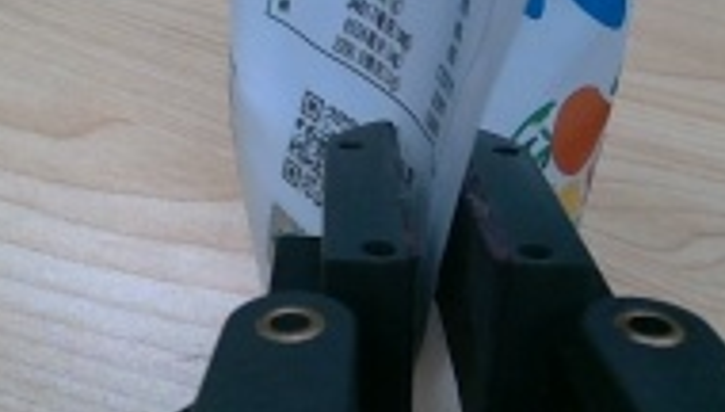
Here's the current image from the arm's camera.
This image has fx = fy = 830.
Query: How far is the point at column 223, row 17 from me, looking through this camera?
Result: 0.25m.
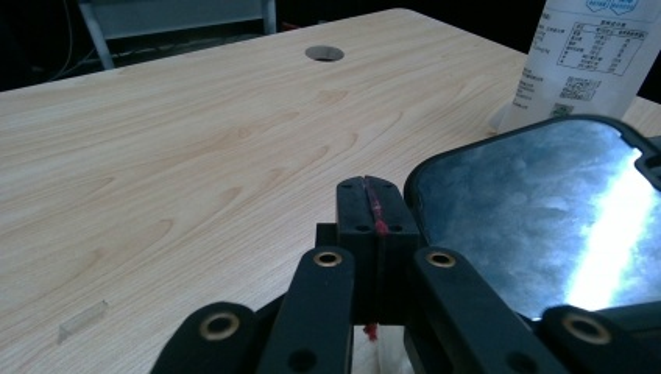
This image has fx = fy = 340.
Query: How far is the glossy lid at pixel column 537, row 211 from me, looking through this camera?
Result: 0.09m.
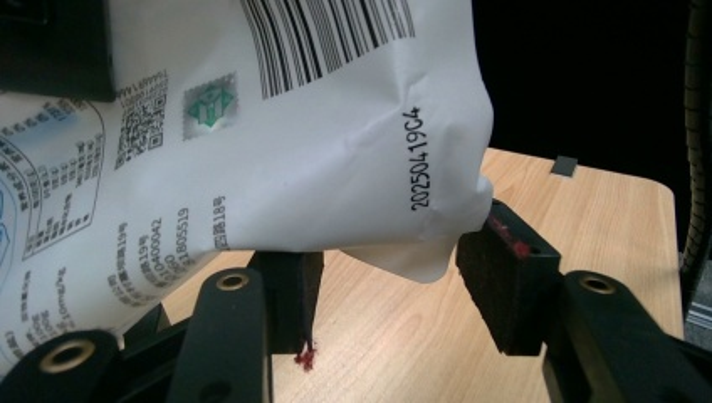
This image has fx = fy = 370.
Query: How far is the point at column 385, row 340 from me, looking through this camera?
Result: 0.22m.
